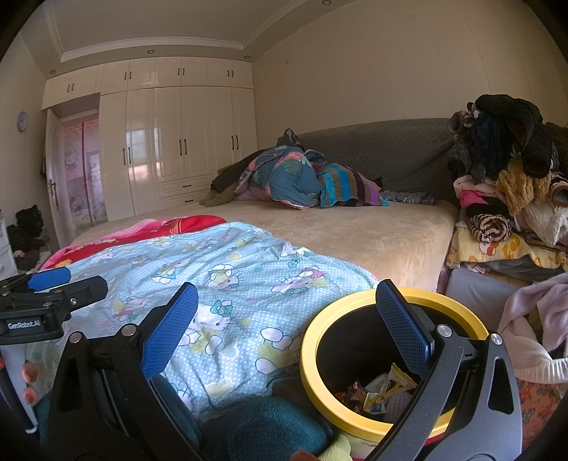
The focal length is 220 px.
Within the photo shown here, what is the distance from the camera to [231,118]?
9.697 feet

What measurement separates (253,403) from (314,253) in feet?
1.392

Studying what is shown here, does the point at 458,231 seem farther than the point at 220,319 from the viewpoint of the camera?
Yes

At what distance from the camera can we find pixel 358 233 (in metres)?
0.743

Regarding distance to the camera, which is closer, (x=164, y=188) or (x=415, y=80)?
(x=415, y=80)

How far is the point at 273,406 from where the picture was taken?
176 millimetres

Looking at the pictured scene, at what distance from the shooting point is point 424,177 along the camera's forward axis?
126.7cm

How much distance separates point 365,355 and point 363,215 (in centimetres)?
75.4

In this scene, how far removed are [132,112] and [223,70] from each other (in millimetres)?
1521

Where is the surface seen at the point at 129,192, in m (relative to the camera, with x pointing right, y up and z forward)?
(-1.976, 0.432, 2.275)

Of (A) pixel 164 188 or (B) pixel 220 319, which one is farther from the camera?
(A) pixel 164 188

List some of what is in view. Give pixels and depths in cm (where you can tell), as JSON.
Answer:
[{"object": "beige cover", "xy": [355, 230], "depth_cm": 78.6}, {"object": "red blanket", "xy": [160, 226]}]

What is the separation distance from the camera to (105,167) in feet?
6.555

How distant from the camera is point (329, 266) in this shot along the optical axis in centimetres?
46.7

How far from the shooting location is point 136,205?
7.769ft

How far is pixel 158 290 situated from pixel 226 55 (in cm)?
353.0

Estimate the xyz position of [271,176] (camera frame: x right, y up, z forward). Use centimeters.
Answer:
(-7.0, 28.0, 122.8)

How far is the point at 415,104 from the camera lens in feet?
4.422
